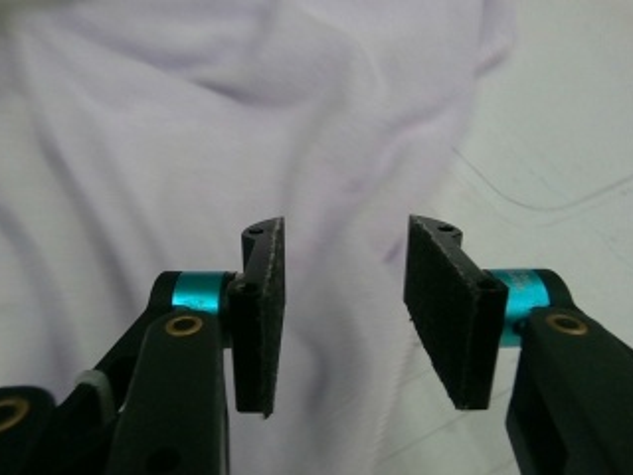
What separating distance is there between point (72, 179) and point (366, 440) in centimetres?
19.1

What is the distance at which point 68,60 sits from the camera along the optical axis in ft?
0.90

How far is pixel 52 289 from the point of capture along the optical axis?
0.19 metres

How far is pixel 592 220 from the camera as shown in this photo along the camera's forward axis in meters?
0.20

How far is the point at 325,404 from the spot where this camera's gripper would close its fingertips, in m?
0.07

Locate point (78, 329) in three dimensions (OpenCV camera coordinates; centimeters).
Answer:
(-10.1, 3.9, 17.8)

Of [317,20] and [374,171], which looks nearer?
[374,171]

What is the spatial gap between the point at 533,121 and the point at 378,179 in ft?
0.31

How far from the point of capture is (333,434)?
6.11 inches

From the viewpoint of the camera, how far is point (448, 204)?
20.7 centimetres

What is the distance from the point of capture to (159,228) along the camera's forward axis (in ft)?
0.67

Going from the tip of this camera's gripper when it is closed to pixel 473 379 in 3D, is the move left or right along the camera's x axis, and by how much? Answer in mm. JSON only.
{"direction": "right", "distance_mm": 23}

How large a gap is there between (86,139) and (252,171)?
0.10 m

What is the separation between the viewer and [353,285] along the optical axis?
0.19m

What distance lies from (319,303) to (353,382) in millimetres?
35

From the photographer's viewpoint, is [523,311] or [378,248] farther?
[378,248]

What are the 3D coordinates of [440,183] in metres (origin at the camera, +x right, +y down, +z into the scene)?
(0.061, -0.027, 0.214)

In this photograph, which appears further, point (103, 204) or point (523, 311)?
point (103, 204)

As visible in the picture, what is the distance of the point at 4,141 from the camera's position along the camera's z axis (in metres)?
0.24

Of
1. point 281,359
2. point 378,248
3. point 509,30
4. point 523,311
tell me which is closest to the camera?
point 523,311

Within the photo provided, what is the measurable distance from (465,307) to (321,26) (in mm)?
248

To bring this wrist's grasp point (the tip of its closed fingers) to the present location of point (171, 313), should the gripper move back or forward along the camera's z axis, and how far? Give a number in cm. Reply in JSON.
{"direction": "back", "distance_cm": 4.1}

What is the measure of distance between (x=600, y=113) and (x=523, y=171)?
0.213 ft

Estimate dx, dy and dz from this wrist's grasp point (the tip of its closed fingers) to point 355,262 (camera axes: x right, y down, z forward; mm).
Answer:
(12, 5, 79)

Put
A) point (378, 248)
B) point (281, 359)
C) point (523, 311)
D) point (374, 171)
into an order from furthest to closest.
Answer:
1. point (374, 171)
2. point (378, 248)
3. point (281, 359)
4. point (523, 311)

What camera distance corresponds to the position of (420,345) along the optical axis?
17.2 centimetres

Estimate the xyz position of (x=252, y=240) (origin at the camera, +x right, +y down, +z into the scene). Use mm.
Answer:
(-15, 1, 97)
